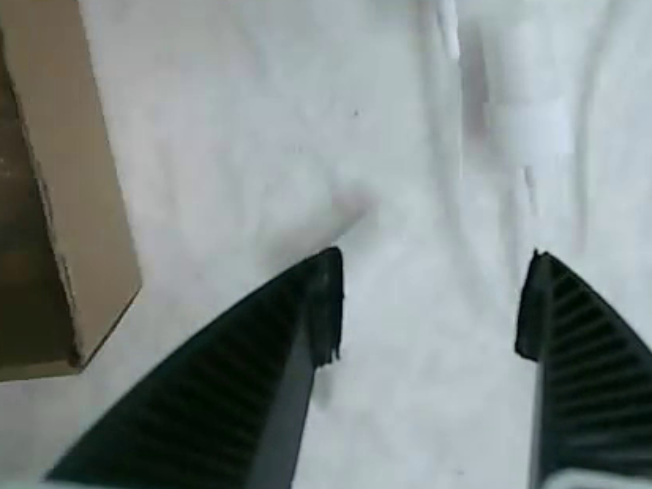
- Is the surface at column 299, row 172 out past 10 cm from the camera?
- yep
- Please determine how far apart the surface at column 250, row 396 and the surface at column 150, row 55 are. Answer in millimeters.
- 154 mm
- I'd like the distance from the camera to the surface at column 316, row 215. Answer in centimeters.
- 23.5 cm
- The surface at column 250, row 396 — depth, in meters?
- 0.104 m
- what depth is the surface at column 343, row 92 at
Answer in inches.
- 8.8 in
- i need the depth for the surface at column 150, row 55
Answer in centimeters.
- 22.7 cm
